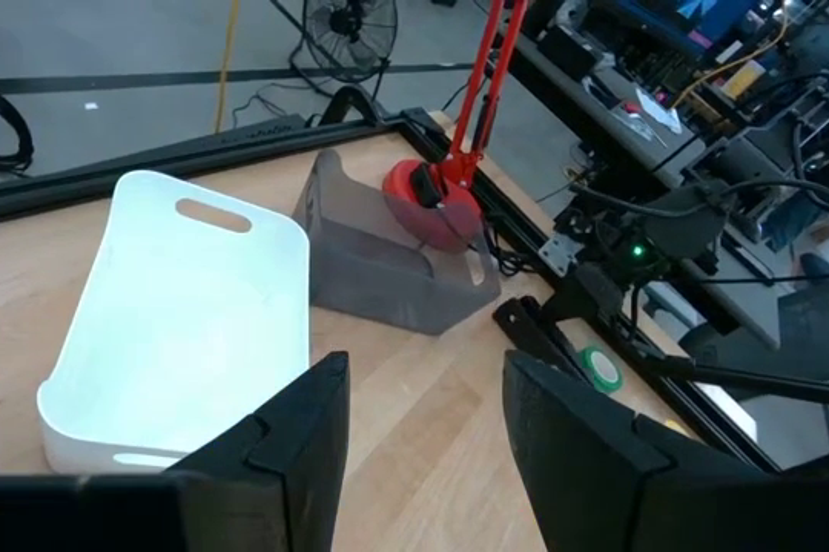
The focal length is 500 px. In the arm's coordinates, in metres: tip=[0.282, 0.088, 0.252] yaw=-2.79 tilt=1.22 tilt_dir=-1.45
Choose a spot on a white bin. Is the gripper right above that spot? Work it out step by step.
White bin: at (181, 328)
Going straight down, the gripper lands: below the picture
Error right in the picture ≈ -0.038 m
Error up in the picture ≈ 0.137 m
Picture right, in the arm's axes = (cos(yaw), sin(yaw)) = (cos(-2.79), sin(-2.79)) = (-0.939, -0.344)
Picture up, in the arm's axes = (-sin(yaw), cos(yaw)) = (0.344, -0.939)
Move = error right * picture right + error up * picture up = -0.038 * (-0.939, -0.344) + 0.137 * (0.344, -0.939) = (0.083, -0.116) m
New position = tip + move = (0.282, 0.088) + (0.083, -0.116) = (0.365, -0.028) m
Distance to move = sqrt(0.083^2 + (-0.116)^2) = 0.143 m
Lined up (within 0.02 m)? 0.143 >= 0.02, so no
